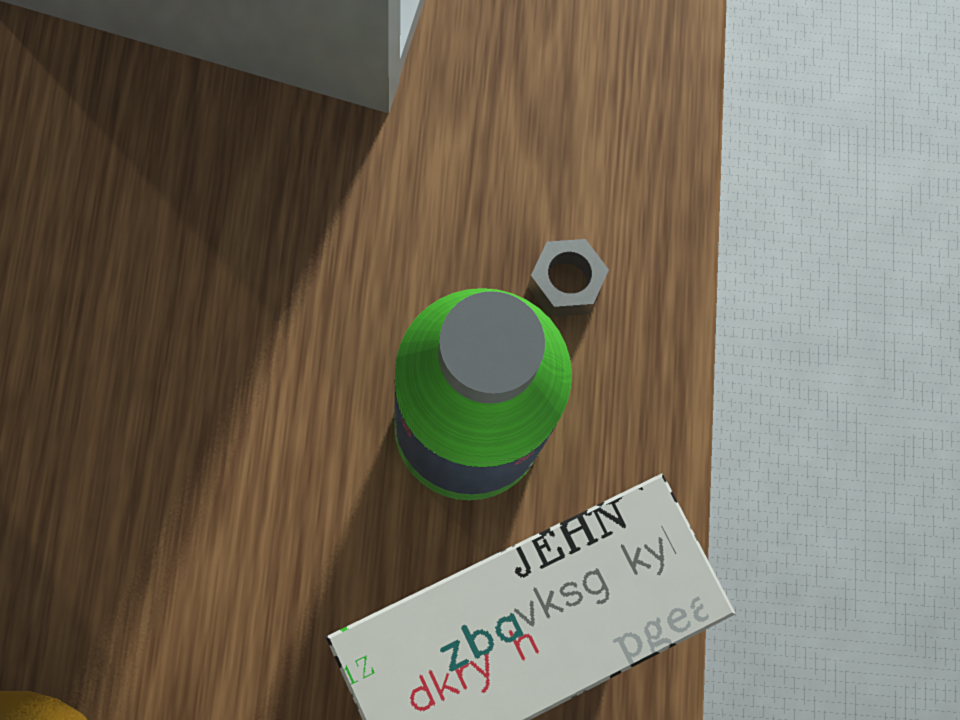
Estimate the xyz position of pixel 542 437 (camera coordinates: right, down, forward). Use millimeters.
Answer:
(19, 24, 397)

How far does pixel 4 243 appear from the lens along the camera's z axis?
1.600ft

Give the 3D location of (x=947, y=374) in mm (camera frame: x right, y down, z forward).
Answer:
(505, 16, 1399)

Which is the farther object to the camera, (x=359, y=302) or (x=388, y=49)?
(x=359, y=302)

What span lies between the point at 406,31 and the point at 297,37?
0.051 m

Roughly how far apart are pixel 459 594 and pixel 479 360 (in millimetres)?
84

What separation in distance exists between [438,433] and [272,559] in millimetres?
108

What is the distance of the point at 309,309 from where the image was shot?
0.489 meters

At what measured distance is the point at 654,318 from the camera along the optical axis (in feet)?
1.631

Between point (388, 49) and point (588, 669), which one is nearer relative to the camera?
point (588, 669)

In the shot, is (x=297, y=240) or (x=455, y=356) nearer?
(x=455, y=356)

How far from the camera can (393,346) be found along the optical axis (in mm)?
487

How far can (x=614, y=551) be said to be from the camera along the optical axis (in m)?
0.306

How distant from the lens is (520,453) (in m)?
0.397

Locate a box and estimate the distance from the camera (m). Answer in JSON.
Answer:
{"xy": [538, 617], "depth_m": 0.301}

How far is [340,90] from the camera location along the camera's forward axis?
0.504 meters

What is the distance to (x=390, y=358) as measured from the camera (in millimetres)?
486

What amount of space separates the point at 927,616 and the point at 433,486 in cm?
101.3
